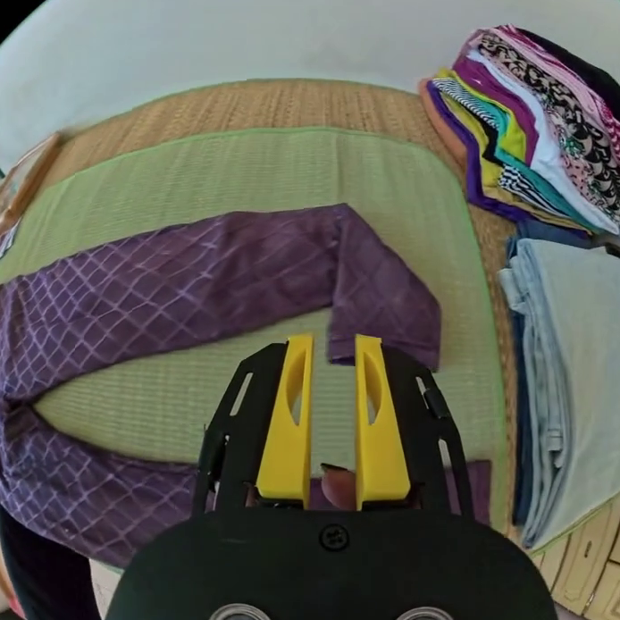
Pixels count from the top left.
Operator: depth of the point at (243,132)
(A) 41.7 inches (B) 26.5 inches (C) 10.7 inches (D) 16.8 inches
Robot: D
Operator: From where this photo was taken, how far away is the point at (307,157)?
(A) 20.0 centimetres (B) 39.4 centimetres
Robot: B
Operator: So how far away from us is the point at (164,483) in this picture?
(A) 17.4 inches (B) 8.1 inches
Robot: B
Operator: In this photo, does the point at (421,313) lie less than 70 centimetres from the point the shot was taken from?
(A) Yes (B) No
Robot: A
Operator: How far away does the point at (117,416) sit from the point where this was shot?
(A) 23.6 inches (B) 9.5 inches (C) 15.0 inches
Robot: B
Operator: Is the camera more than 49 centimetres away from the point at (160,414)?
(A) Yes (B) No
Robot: B
